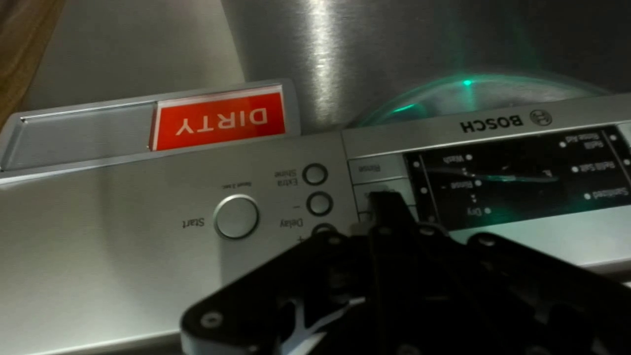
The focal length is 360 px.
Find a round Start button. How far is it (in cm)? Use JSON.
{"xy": [236, 217], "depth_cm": 17.8}
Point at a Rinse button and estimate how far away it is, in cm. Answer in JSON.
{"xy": [377, 168], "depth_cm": 18.7}
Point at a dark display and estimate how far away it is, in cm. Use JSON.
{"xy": [522, 177], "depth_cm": 18.5}
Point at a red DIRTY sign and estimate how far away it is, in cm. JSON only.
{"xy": [220, 121], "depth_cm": 21.8}
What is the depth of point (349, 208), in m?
0.178
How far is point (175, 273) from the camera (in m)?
0.168
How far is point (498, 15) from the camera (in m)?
0.279
